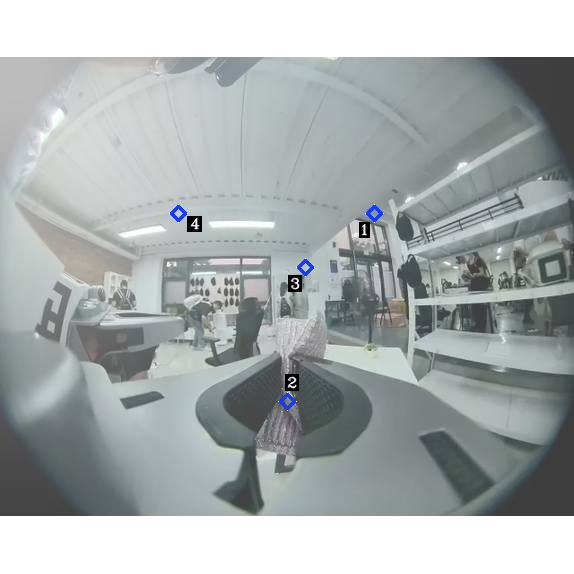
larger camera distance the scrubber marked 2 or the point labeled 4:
The point labeled 4.
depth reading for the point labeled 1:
463 centimetres.
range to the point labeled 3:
418 centimetres.
